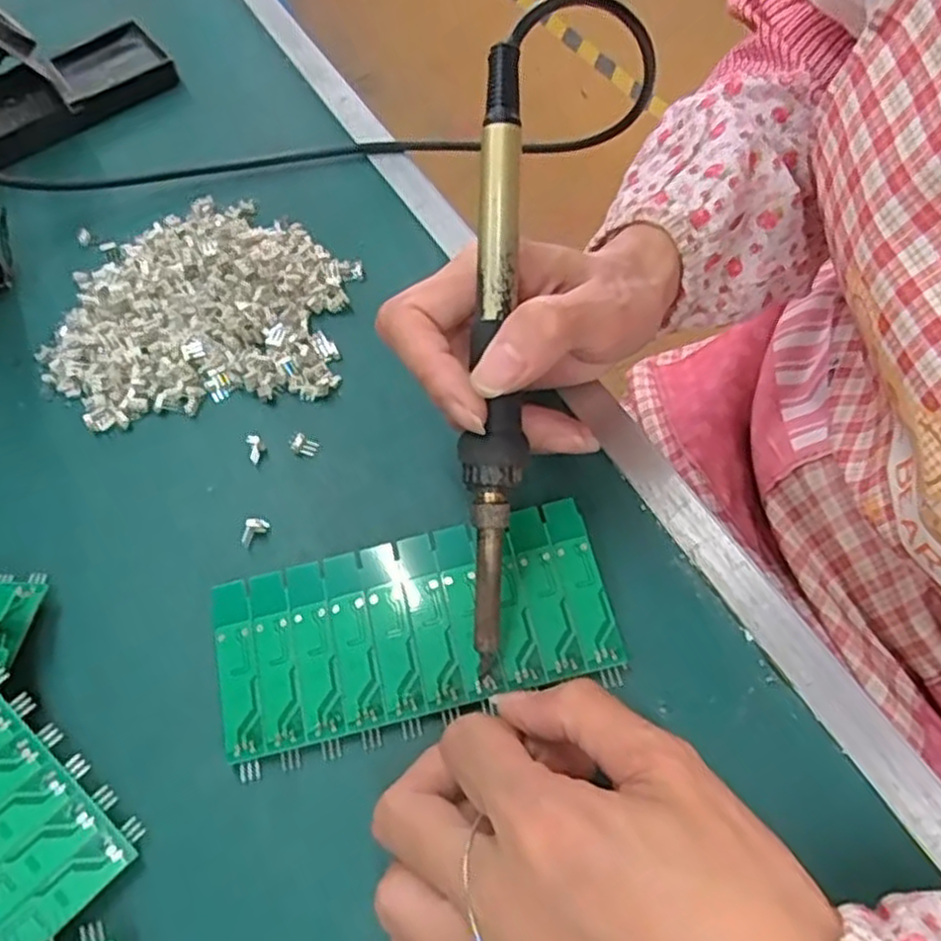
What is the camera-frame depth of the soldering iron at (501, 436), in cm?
24.5
